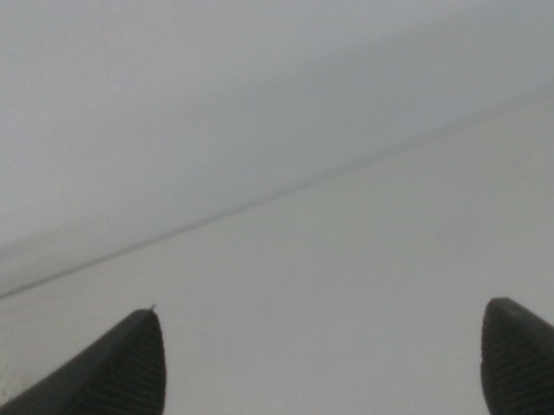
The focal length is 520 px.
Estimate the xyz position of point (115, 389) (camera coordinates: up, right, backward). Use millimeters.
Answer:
(-31, -27, -92)

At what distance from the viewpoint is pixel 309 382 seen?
52.0 centimetres

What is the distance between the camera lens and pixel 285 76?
50.7 cm

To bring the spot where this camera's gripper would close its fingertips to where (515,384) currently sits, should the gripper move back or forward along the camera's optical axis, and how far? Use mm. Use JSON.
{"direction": "back", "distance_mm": 19}

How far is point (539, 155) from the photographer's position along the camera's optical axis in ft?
2.282

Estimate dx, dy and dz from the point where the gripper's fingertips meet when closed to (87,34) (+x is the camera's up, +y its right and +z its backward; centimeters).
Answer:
(15.9, -15.3, -28.5)

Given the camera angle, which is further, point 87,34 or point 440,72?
point 440,72

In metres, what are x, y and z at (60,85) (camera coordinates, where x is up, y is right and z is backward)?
(0.096, -0.170, -0.426)

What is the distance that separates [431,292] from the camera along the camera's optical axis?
1.886ft

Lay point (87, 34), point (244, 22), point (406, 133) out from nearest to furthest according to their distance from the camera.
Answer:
1. point (87, 34)
2. point (244, 22)
3. point (406, 133)

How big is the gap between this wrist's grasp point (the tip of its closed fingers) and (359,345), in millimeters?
445

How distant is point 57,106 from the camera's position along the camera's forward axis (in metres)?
0.439

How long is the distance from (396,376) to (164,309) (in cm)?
25.8

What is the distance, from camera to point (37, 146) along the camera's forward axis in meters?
0.462

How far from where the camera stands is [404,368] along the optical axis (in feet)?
1.711

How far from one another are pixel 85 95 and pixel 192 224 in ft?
0.713

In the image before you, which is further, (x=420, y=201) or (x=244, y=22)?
(x=420, y=201)

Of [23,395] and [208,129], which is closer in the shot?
[23,395]

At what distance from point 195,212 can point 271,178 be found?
0.315 feet

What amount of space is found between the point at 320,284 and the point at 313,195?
0.133 meters

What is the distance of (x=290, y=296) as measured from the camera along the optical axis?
1.917 feet

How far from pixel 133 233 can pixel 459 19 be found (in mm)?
421

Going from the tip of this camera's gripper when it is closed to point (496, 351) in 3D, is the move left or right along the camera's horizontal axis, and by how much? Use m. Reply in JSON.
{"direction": "right", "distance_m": 0.034}

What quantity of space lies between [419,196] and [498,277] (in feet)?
0.464

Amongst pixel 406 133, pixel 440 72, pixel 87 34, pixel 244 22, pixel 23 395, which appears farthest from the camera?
pixel 406 133

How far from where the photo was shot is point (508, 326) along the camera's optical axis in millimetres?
102

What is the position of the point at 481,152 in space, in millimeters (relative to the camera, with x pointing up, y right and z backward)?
(76, 282, -704)
